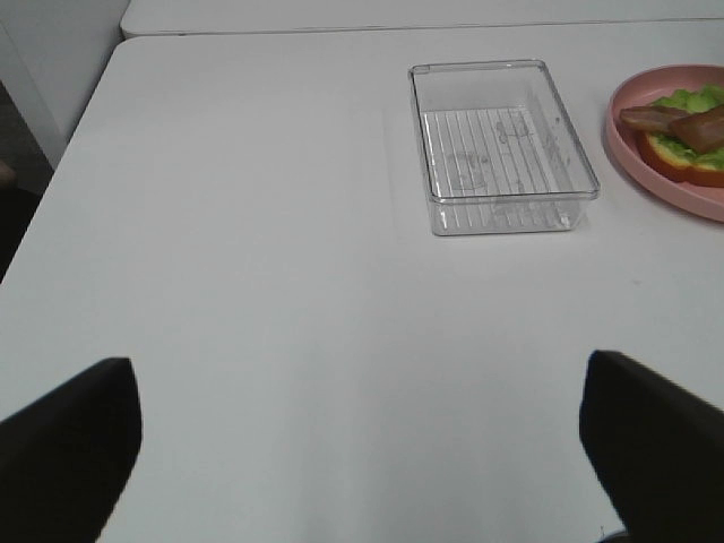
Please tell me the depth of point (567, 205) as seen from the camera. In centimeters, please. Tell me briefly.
About 45.0 centimetres.
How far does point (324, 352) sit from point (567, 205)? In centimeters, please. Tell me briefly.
roughly 22.6 centimetres
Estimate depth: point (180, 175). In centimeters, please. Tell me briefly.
Point (180, 175) sits about 52.2 centimetres away.
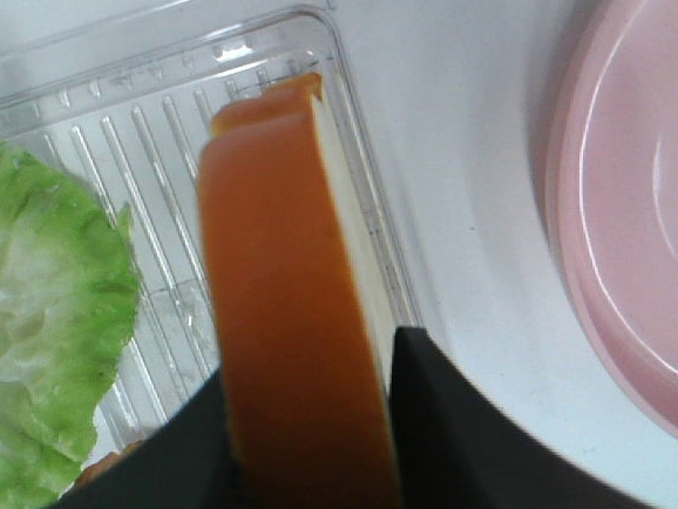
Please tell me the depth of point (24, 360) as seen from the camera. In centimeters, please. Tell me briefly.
About 18.3 centimetres.
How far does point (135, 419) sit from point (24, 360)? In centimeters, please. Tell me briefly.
roughly 5.6 centimetres
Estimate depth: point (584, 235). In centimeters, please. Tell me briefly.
Point (584, 235) sits about 19.1 centimetres away.
